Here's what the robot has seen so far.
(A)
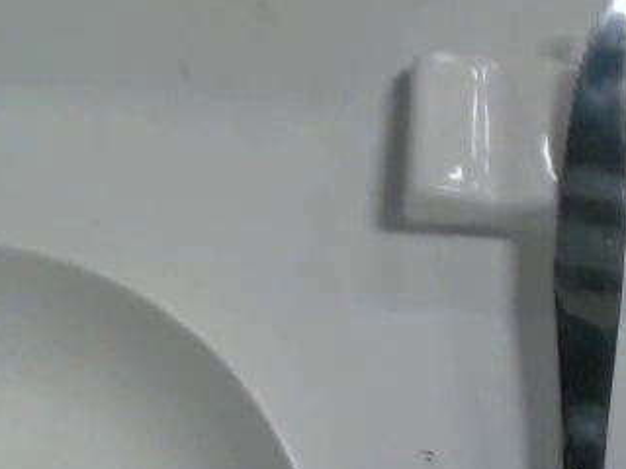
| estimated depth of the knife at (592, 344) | 0.294 meters |
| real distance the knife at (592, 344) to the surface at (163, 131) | 0.124 meters |
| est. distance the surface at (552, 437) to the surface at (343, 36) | 0.120 meters |
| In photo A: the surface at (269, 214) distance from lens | 0.311 meters |
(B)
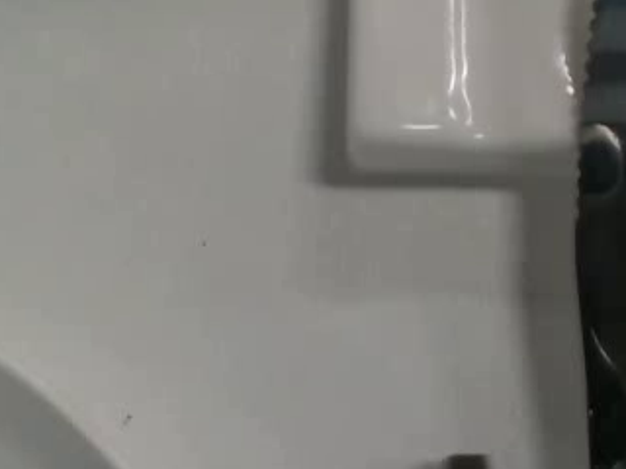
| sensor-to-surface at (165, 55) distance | 0.217 meters |
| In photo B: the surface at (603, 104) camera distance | 0.197 meters |
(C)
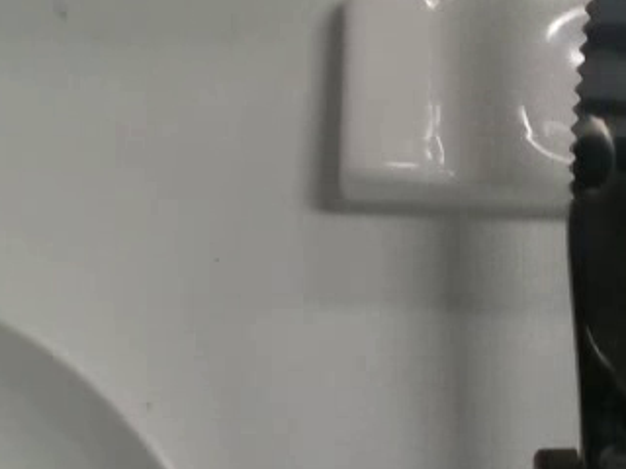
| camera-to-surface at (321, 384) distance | 0.249 meters |
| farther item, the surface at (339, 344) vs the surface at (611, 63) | the surface at (339, 344) |
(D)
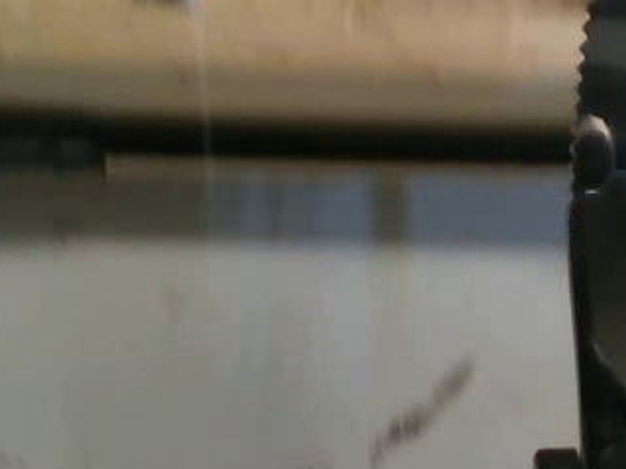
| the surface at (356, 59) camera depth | 0.288 meters |
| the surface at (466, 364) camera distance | 0.389 meters |
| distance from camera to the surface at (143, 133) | 0.321 meters |
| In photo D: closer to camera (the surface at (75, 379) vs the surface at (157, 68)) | the surface at (157, 68) |
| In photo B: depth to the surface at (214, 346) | 0.211 meters |
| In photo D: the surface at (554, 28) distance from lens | 0.287 meters |
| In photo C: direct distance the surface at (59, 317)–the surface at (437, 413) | 0.081 meters |
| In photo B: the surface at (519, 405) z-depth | 0.209 meters |
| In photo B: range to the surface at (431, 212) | 0.213 meters |
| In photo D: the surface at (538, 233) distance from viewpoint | 0.398 meters |
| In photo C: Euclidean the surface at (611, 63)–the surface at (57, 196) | 0.128 meters |
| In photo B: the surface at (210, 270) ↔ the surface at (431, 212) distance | 0.041 meters |
